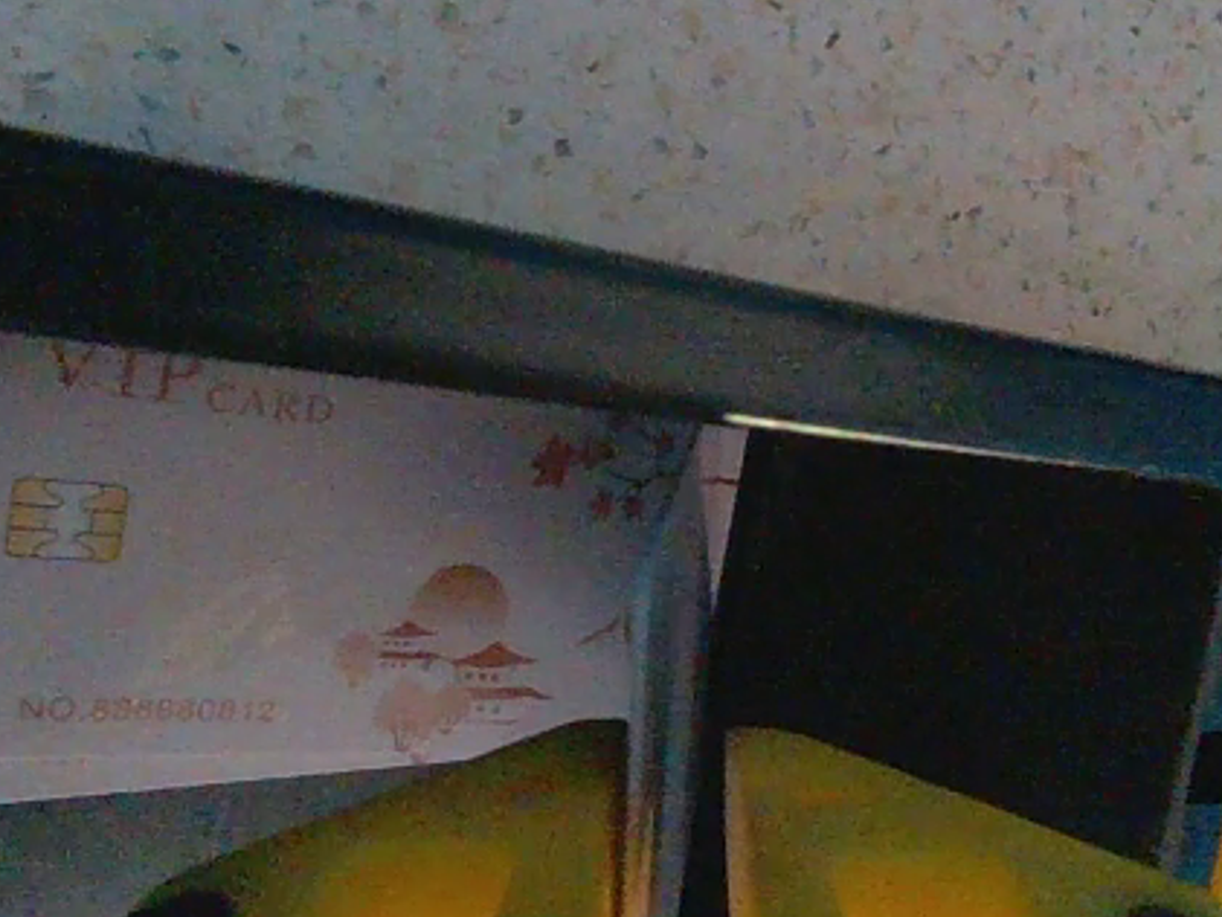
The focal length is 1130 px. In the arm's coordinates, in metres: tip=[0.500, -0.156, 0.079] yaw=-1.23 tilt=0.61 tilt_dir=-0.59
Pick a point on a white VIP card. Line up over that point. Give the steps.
White VIP card: pixel (213, 561)
Where the gripper would land: (459, 593)
Offset right in the image ≈ -0.029 m
Offset up in the image ≈ 0.009 m
Image right, in the arm's axes = (cos(yaw), sin(yaw)) = (cos(-1.23), sin(-1.23)) = (0.334, -0.942)
Image up, in the arm's axes = (-sin(yaw), cos(yaw)) = (0.942, 0.334)
Move = offset right * image right + offset up * image up = -0.029 * (0.334, -0.942) + 0.009 * (0.942, 0.334) = (-0.001, 0.030) m
Target = tip + move = (0.500, -0.156) + (-0.001, 0.030) = (0.499, -0.126) m
Distance to move = sqrt((-0.001)^2 + 0.030^2) = 0.030 m
Lined up to begin with (within 0.02 m)? 0.030 >= 0.02, so no
